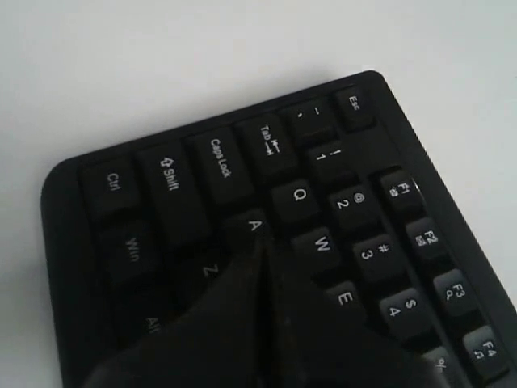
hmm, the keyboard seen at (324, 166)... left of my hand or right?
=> right
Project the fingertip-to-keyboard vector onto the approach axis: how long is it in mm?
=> 37 mm
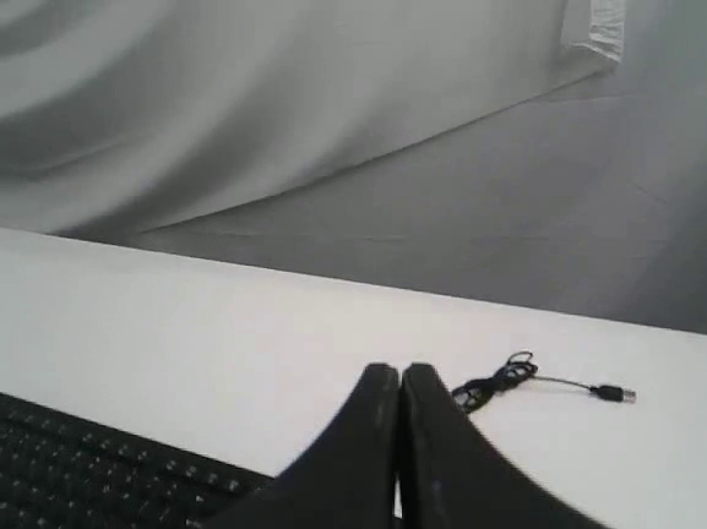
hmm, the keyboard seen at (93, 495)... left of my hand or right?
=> left
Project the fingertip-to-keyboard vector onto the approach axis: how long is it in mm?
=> 258 mm
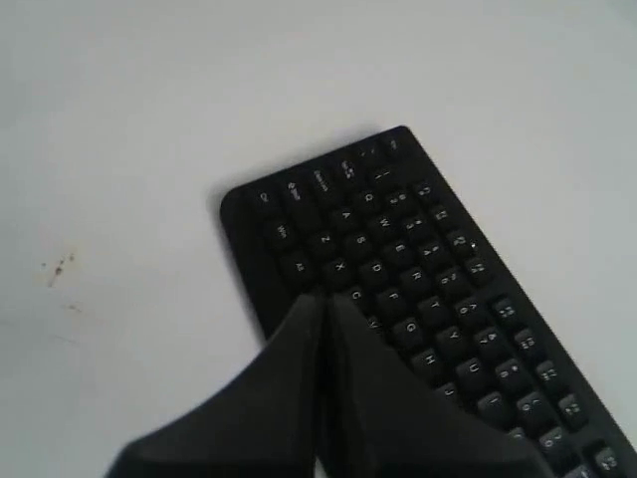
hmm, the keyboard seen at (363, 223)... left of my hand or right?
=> right
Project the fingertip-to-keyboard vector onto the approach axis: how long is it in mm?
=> 176 mm
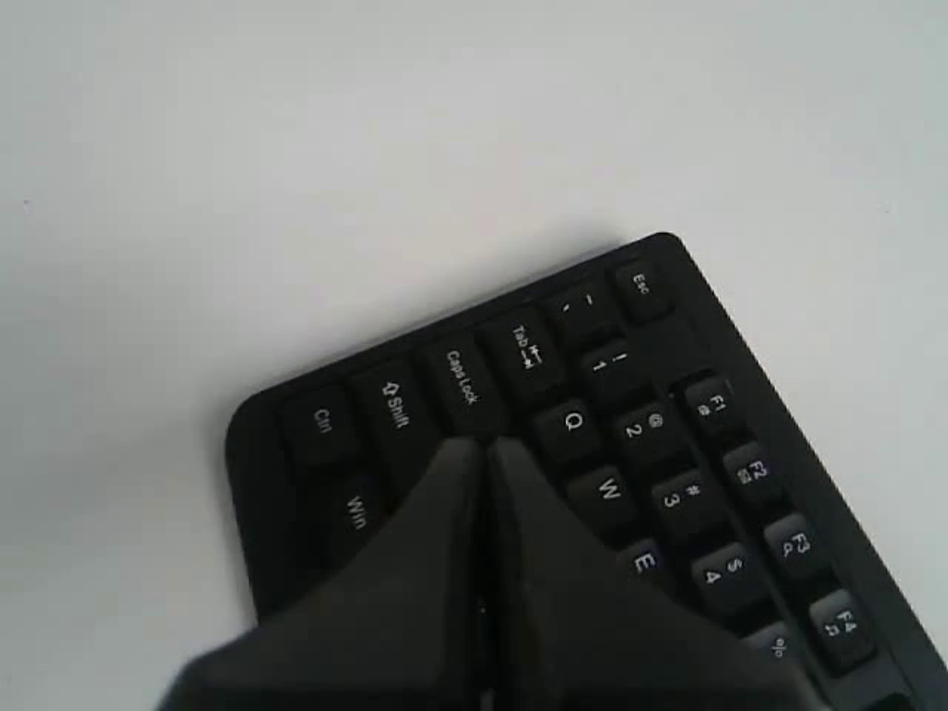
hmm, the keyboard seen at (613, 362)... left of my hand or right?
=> right
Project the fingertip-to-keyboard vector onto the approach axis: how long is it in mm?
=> 79 mm
